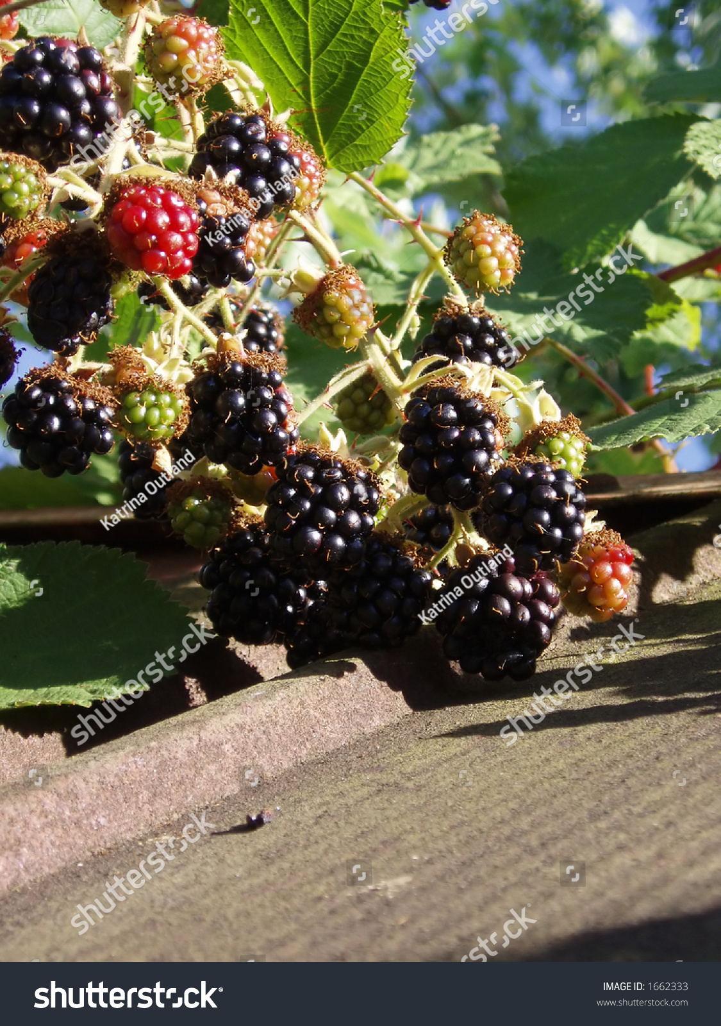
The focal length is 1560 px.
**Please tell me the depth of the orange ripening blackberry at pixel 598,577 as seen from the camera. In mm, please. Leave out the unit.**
270

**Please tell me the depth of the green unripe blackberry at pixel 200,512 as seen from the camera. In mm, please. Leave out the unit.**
282

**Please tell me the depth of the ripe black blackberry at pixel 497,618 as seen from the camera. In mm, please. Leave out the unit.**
264

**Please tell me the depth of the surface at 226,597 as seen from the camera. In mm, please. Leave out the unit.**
281

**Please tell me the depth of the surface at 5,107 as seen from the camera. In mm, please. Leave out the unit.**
251

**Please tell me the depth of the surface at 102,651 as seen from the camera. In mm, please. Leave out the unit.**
291

